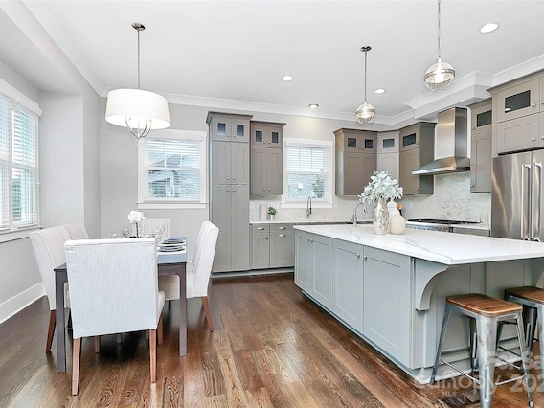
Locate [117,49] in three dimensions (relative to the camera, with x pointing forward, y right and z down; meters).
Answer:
(3.42, -1.72, -1.72)

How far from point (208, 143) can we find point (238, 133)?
0.58 meters

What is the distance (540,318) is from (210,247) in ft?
7.87

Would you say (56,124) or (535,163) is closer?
(535,163)

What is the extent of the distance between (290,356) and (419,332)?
0.97 m

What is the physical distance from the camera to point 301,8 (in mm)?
2654

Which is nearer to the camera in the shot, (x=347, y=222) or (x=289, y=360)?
(x=289, y=360)

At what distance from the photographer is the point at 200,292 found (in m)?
2.81

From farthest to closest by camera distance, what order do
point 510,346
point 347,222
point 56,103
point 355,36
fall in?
point 347,222
point 56,103
point 355,36
point 510,346

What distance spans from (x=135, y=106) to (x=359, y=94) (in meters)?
3.60

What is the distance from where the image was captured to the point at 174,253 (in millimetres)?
2501

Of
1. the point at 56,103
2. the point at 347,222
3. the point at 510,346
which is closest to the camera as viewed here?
the point at 510,346

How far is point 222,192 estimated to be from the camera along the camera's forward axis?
193 inches

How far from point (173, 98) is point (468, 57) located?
13.5 feet

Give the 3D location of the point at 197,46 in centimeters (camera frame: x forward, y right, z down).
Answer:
(334, -81, -172)

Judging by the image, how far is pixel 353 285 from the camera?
2624 mm

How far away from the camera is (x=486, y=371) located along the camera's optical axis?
65.5 inches

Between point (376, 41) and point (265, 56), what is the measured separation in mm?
1234

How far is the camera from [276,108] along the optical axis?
5.51 meters

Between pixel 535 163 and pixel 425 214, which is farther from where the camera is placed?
pixel 425 214

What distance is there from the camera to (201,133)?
5141mm

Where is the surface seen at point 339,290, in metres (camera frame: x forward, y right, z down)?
(2.86, 0.64, 0.82)

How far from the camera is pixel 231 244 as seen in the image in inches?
194
